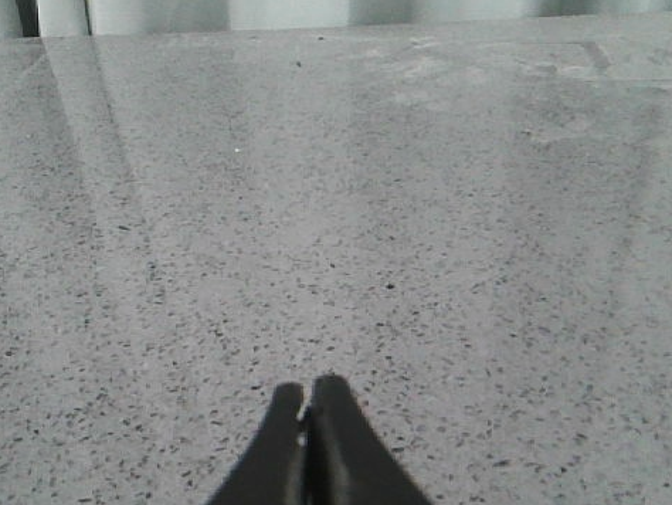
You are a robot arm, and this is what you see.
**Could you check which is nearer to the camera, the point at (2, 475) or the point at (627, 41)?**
point at (2, 475)

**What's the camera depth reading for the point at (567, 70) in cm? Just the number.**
49.9

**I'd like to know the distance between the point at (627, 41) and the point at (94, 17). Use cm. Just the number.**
44.6

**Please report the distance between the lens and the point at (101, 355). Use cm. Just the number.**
23.4

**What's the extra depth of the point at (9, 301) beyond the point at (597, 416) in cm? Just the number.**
5.2

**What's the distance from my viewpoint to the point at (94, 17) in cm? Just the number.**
60.9

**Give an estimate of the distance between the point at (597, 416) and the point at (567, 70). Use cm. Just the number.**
34.9

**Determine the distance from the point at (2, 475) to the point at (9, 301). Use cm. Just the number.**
8.9

